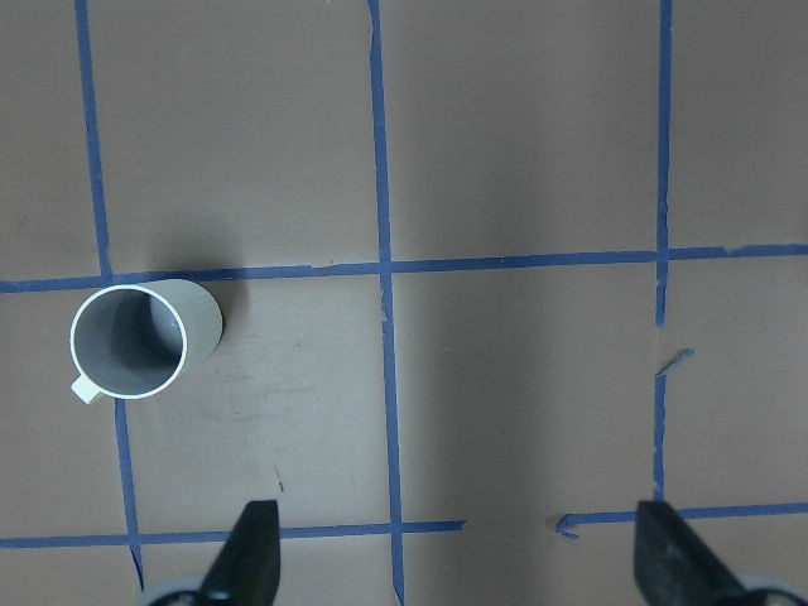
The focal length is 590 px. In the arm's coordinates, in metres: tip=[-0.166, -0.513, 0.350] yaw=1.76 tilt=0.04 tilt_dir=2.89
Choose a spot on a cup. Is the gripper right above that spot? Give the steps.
Cup: pixel (139, 335)
Going straight down, the gripper lands at: (417, 340)
Error right in the picture ~ -0.242 m
Error up in the picture ~ 0.010 m
Picture right, in the arm's axes = (cos(yaw), sin(yaw)) = (cos(1.76), sin(1.76)) = (-0.188, 0.982)
Picture up, in the arm's axes = (-sin(yaw), cos(yaw)) = (-0.982, -0.188)
Move = error right * picture right + error up * picture up = -0.242 * (-0.188, 0.982) + 0.010 * (-0.982, -0.188) = (0.036, -0.240) m
Goal = tip + move = (-0.166, -0.513) + (0.036, -0.240) = (-0.130, -0.753) m
Distance to move = sqrt(0.036**2 + (-0.240)**2) = 0.243 m
Lined up (within 0.02 m)? 0.243 >= 0.02, so no
